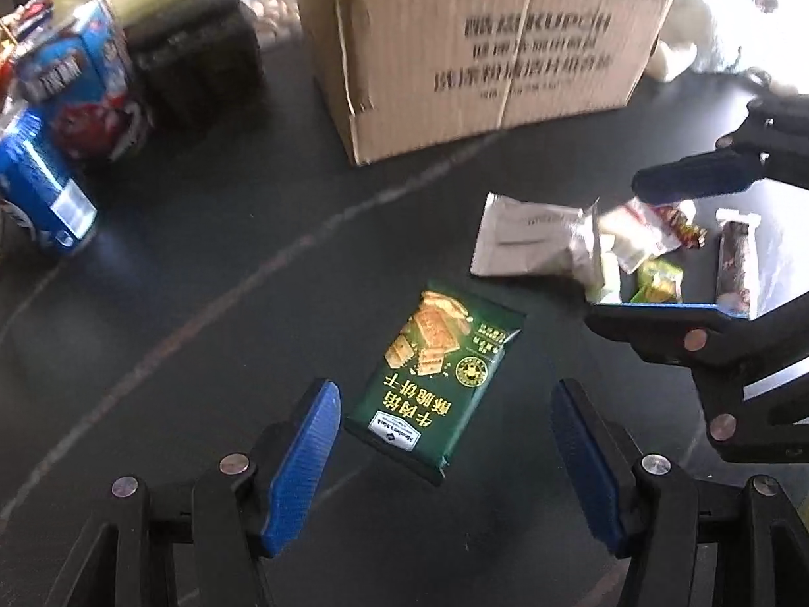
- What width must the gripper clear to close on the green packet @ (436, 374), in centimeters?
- 4.7cm
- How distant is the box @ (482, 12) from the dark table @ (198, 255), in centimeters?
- 20.7cm
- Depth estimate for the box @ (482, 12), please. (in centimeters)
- 17.2cm
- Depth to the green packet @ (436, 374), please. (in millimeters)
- 172mm
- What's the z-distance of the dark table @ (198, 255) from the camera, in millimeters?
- 207mm
